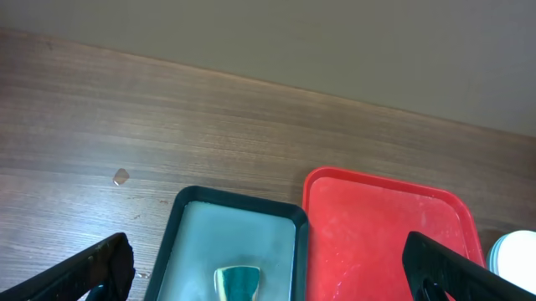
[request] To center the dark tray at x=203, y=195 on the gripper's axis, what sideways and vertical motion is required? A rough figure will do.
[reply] 9 cm to the left, 16 cm down
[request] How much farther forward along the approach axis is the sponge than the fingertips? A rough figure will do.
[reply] ~16 cm
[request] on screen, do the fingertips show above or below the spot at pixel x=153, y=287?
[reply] above
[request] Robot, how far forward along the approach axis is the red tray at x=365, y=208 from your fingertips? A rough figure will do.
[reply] ~29 cm
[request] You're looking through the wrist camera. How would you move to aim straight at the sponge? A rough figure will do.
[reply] 4 cm to the left, 22 cm down
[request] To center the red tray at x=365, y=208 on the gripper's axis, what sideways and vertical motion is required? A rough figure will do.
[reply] 16 cm to the right, 21 cm down
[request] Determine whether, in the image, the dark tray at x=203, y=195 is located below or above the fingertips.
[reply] above
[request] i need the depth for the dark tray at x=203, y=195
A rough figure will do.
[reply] ~40 cm
